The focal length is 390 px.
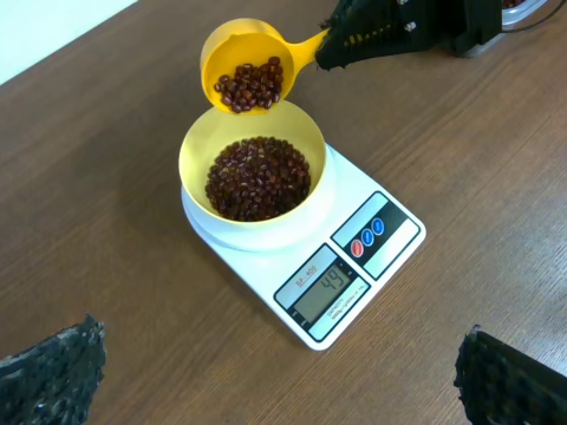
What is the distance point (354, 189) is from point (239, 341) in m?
0.173

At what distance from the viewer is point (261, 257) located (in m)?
0.337

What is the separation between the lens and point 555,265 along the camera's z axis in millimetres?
350

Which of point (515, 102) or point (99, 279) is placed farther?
point (515, 102)

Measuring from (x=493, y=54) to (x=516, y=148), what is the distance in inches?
5.24

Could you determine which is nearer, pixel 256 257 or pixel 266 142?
pixel 256 257

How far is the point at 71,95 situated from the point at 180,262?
25.8cm

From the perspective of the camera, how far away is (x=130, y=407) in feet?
1.025

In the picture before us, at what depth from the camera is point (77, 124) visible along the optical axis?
435 mm

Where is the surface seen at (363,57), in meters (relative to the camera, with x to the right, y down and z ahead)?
(0.055, -0.107, 0.263)

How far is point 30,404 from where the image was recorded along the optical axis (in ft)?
0.228

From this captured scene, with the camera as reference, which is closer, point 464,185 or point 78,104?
point 464,185

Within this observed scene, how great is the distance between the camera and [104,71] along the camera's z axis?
46.7 cm

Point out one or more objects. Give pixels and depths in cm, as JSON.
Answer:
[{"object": "scale display", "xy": [320, 289], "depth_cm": 33.0}]

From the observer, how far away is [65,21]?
471 mm

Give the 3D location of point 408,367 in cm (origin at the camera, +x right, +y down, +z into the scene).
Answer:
(10.4, 13.0, 31.9)

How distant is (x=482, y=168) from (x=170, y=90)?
35.7cm

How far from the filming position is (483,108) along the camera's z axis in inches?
16.75
